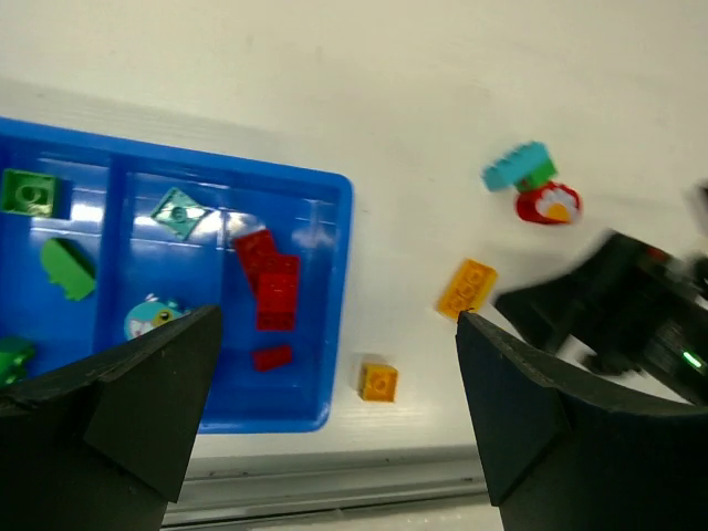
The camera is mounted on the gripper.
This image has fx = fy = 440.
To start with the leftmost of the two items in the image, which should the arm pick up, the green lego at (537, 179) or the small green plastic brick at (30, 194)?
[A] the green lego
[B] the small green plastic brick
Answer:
[B]
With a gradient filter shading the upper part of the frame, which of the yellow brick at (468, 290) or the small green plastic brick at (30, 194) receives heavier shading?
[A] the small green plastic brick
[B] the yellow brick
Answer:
[A]
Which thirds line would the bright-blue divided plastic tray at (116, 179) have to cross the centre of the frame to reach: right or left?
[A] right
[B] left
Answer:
[A]
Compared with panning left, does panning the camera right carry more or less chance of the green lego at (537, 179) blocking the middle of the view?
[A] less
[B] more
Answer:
[B]
